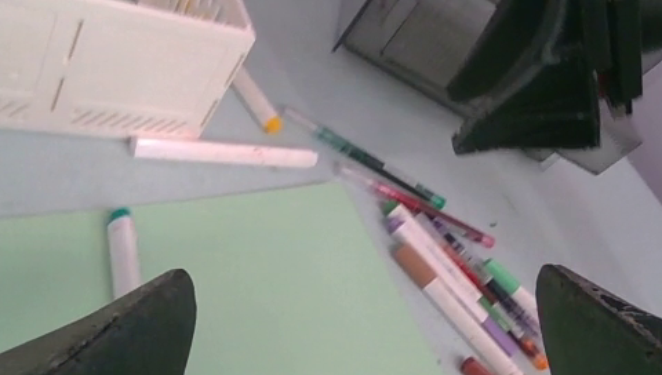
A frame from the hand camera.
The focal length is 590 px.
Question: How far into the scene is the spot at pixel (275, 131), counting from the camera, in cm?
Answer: 41.0 centimeters

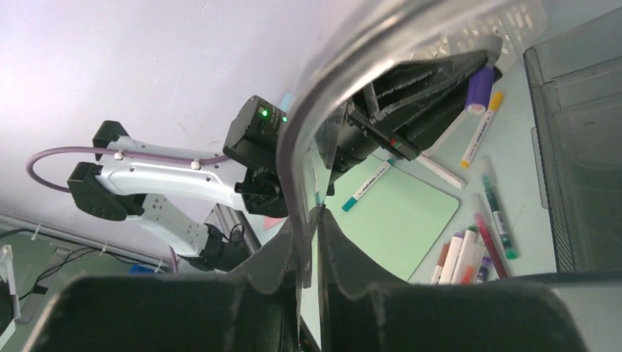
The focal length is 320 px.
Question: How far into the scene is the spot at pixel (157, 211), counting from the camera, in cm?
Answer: 49.9 centimeters

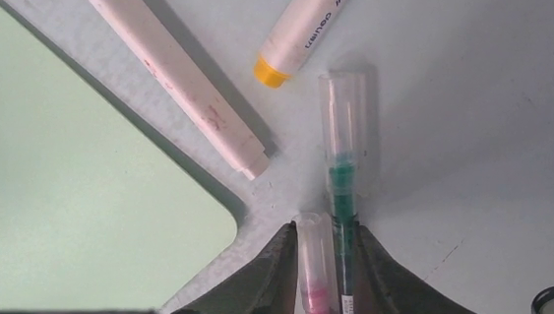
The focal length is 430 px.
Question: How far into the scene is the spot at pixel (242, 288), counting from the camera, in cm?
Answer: 8.9 centimeters

